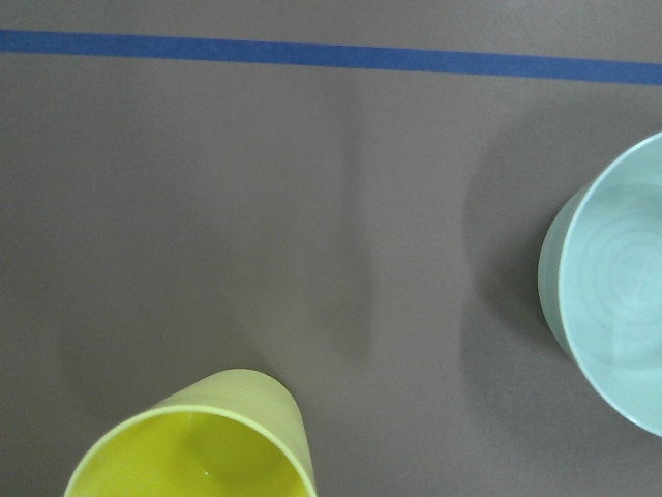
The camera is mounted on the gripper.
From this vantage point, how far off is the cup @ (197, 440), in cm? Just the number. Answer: 21.8
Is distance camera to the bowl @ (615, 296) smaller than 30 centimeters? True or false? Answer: true
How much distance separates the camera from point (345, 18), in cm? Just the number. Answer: 22.0
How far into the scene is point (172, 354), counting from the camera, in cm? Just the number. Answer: 22.1
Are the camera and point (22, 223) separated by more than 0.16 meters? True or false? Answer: true
